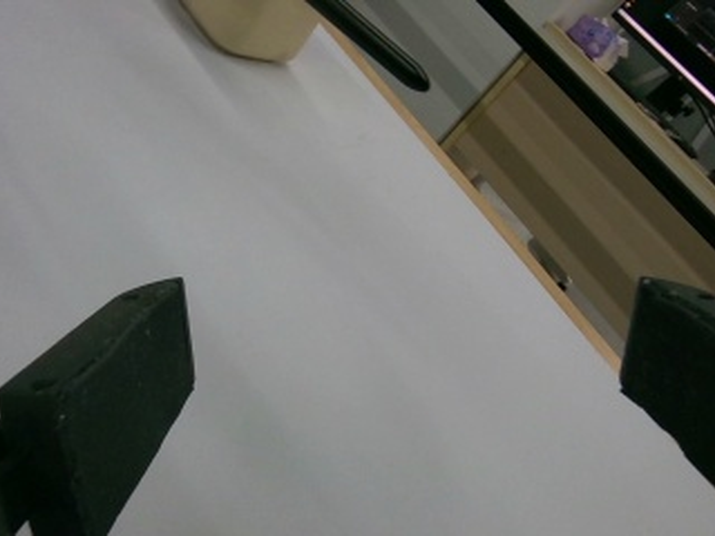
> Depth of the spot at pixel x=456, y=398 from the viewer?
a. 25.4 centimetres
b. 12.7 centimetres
a
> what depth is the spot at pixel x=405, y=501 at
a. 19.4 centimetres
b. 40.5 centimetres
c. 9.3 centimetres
a
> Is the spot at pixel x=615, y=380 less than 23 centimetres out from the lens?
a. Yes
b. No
b
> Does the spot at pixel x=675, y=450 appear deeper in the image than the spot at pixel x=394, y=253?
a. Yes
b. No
a
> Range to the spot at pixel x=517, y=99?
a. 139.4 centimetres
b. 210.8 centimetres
a
